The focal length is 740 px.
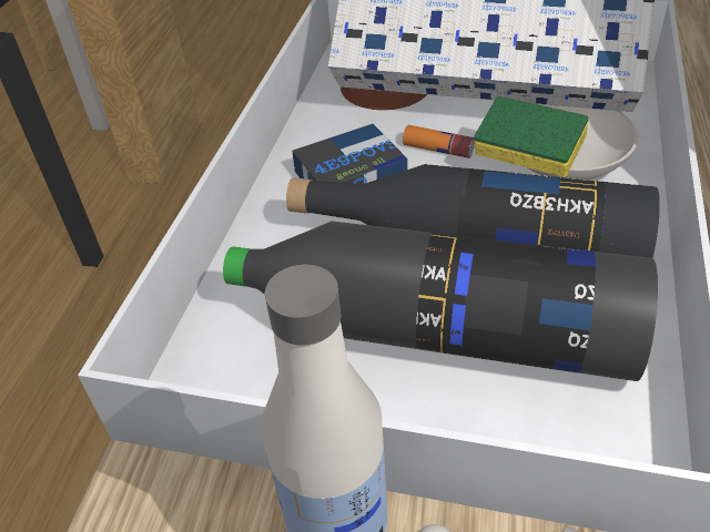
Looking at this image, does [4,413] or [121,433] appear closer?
[121,433]

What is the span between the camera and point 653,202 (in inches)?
22.02

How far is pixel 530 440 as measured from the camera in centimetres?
50.3

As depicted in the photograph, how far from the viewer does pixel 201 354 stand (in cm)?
57.5

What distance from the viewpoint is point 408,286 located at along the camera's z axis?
50.8 centimetres

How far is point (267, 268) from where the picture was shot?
55.1 cm

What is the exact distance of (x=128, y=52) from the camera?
76.60 inches

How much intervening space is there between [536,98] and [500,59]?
58 mm

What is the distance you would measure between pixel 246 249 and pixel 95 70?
5.340 ft

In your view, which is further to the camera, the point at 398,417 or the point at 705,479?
the point at 398,417

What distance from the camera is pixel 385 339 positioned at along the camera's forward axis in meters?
0.533

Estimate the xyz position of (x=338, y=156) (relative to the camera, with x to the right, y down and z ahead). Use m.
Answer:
(-0.015, -0.105, 0.705)

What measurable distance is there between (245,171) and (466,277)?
0.941 ft

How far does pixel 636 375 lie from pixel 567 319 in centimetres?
6.4

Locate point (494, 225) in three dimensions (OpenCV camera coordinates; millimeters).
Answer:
(110, -32, 578)

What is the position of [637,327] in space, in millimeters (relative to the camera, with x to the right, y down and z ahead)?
(184, 40, 477)

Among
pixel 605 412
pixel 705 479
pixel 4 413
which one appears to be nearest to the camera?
pixel 705 479

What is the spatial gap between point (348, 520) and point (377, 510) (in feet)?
0.077

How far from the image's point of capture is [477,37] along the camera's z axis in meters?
0.704

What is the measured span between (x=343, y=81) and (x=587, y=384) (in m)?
0.403

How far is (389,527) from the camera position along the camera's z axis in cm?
46.8

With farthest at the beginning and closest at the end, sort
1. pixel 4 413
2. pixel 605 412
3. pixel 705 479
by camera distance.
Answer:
pixel 4 413 > pixel 605 412 > pixel 705 479
